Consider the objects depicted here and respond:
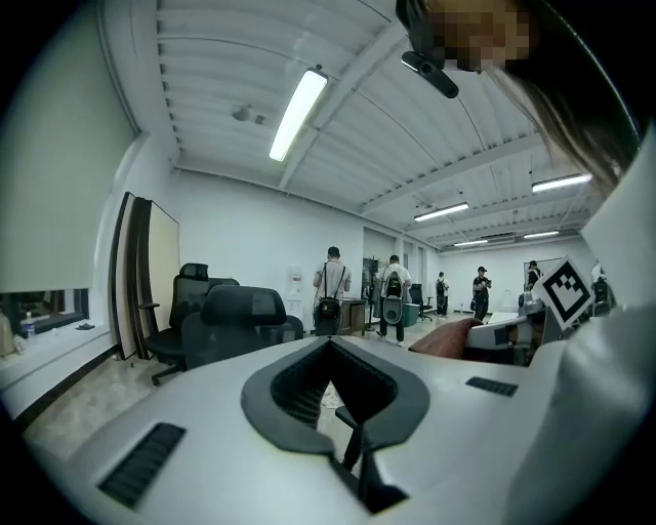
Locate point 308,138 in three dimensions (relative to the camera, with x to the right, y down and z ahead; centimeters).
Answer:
(-26.0, -149.8, 160.7)

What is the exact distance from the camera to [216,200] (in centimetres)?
228.8

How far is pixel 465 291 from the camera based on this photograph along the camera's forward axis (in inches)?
181.15

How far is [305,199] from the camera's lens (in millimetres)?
3162

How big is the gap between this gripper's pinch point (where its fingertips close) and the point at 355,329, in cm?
320.7

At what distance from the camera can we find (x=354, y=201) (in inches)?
137.67

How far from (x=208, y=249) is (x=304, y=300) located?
1.964 meters

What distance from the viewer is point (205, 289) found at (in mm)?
1384

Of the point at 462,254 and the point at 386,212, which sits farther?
the point at 462,254

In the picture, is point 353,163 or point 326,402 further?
point 353,163

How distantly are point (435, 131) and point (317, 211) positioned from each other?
2.531 meters

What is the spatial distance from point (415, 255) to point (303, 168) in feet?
14.771

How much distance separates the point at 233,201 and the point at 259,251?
1.050 m

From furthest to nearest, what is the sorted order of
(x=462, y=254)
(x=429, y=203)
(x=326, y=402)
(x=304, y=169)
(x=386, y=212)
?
(x=462, y=254) > (x=386, y=212) > (x=429, y=203) > (x=304, y=169) > (x=326, y=402)

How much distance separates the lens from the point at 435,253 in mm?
5350

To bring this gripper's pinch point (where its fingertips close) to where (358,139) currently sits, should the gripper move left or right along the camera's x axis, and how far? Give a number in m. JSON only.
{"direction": "right", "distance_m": 0.384}

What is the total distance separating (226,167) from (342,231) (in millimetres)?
2719

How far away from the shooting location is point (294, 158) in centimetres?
198.5

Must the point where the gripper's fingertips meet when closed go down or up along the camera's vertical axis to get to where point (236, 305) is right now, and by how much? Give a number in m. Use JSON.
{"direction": "down", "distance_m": 0.137}

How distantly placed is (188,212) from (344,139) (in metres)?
2.745

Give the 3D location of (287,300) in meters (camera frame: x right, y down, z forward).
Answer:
(-0.727, 0.700, 2.612)

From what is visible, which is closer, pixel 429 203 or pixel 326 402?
pixel 326 402

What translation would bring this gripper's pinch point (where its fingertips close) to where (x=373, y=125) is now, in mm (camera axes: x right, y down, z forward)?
(535, -1712, 1393)

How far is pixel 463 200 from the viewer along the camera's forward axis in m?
2.649

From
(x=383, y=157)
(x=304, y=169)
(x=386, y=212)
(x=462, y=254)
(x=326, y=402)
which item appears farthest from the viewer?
(x=462, y=254)

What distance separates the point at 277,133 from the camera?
135.5cm

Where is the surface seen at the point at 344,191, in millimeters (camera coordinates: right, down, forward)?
(332, -1477, 3108)
